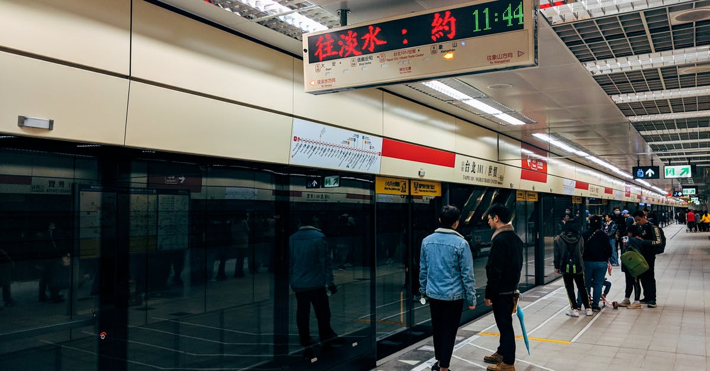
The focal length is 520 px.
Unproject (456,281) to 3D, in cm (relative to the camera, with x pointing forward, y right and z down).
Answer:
(410, 81, 76)

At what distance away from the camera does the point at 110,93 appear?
281cm

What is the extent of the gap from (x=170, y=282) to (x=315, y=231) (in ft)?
4.96

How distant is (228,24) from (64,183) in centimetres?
148

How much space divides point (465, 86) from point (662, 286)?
7.30 m

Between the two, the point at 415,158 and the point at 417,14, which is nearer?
the point at 417,14

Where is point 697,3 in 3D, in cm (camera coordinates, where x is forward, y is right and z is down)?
(357, 237, -126)

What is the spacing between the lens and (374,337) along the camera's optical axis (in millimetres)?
5223

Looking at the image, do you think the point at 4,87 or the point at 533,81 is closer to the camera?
the point at 4,87

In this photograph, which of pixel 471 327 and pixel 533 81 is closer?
pixel 533 81

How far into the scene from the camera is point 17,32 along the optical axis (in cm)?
239

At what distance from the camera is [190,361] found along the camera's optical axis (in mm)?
3385

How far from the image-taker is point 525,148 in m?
9.55

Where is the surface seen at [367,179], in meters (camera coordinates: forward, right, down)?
(5.19, 0.12, -0.06)

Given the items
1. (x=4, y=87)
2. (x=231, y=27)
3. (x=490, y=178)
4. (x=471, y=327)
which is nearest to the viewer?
(x=4, y=87)

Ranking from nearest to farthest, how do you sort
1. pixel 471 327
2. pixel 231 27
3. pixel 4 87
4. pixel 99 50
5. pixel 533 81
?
pixel 4 87, pixel 99 50, pixel 231 27, pixel 533 81, pixel 471 327

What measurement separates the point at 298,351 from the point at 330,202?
131 centimetres

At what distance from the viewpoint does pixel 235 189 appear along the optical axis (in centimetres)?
371

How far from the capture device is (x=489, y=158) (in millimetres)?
8164

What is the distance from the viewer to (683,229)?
35.4m

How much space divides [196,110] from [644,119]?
726 cm

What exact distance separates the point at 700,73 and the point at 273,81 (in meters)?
4.51

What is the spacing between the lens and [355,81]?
3.29 metres
